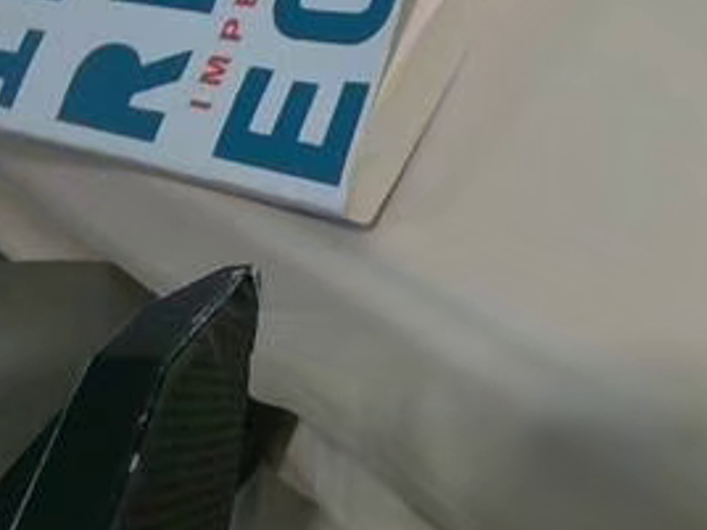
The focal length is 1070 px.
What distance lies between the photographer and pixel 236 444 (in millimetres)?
104

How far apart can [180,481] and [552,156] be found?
0.173 m

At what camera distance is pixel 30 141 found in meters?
0.338

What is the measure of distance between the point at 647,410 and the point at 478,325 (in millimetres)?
42

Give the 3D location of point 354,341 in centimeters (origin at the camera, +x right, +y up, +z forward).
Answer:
(0.1, -1.8, 25.9)

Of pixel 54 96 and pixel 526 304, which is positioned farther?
pixel 54 96

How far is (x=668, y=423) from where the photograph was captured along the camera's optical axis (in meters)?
0.205

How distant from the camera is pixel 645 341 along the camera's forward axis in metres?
0.214

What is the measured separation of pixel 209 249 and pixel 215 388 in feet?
0.651

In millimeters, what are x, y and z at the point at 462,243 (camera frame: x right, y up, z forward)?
(25, 5, 242)

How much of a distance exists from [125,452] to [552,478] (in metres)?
0.159

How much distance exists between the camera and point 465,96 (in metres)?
0.264

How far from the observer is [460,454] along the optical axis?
24.4 cm

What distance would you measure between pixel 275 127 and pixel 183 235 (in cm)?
5.6

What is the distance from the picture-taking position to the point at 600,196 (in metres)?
0.234

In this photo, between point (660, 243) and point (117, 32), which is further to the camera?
point (117, 32)

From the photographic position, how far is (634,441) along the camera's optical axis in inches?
8.18

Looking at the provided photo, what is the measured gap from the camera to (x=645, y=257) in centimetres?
22.3

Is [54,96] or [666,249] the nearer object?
[666,249]

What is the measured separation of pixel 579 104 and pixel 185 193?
10.8 centimetres

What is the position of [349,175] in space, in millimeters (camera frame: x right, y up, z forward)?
(0, 21, 249)
